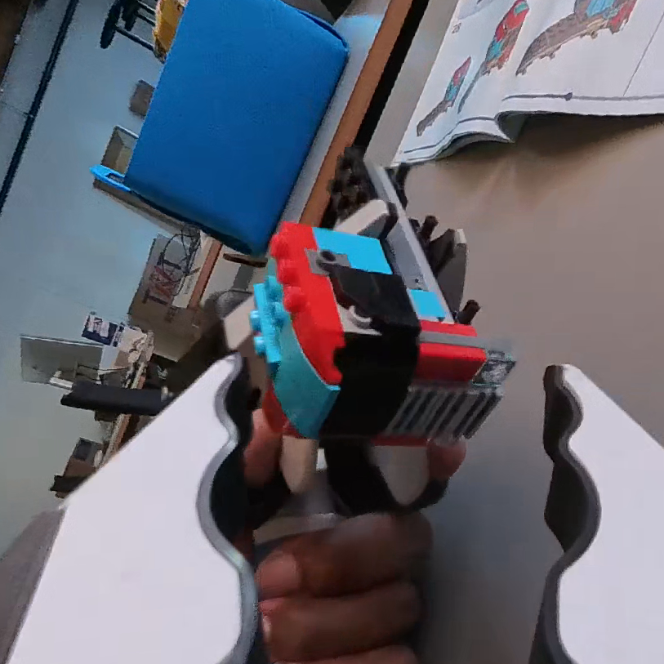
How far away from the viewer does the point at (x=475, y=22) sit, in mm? 463 mm
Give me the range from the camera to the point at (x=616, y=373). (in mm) 193 mm
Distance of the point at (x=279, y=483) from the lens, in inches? 7.9 in
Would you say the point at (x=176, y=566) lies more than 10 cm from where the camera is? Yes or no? no
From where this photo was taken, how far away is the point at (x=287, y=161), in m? 1.248 m
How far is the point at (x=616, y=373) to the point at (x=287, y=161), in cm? 110.7 cm
